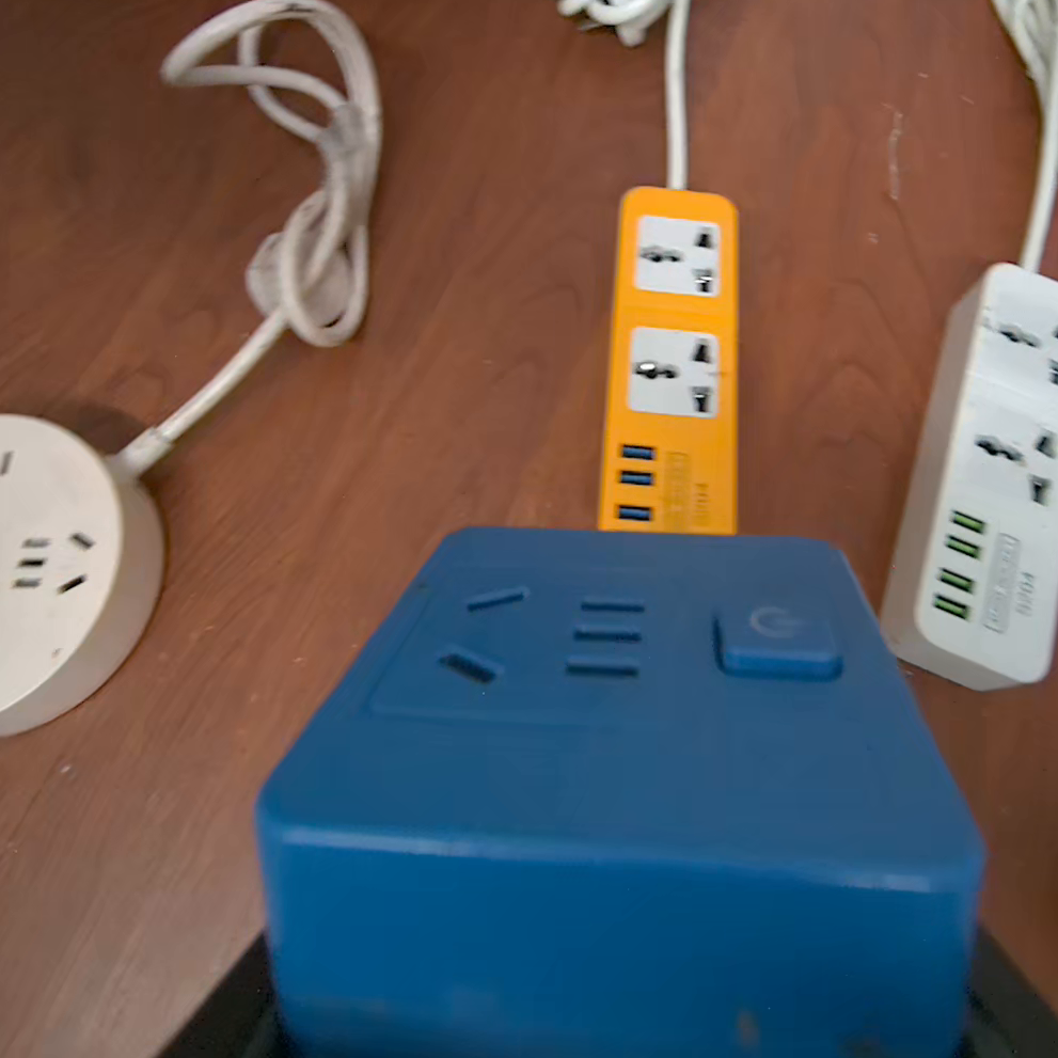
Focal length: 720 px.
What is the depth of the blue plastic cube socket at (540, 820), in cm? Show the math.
Actual size ~ 5.9 cm
Opposite edges: (256, 820), (973, 820)
Size in pixels = 973 - 256 = 717 px
Distance = focal length * actual size / size in pixels = 720 * 5.9 / 717 = 5.9 cm
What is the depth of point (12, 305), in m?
0.29
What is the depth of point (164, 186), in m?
0.32
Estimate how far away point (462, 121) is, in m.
0.34
